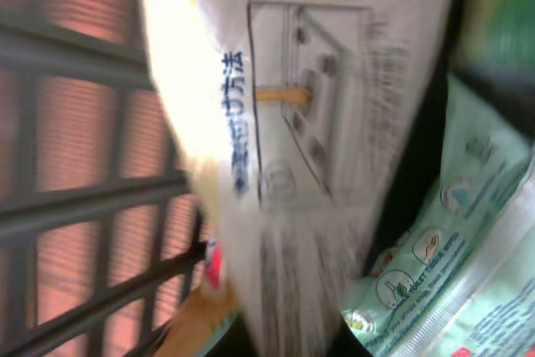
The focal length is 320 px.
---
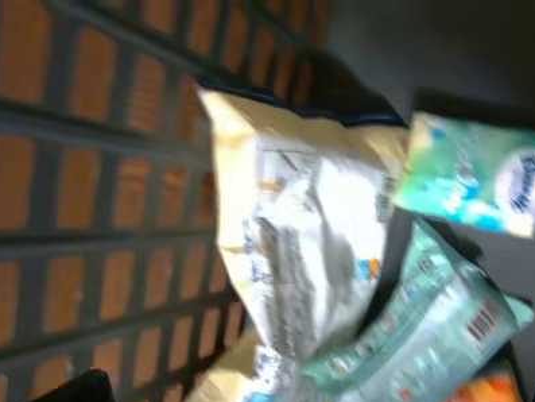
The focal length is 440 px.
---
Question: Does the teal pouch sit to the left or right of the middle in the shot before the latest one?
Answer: right

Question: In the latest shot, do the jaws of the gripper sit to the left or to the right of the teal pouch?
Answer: left

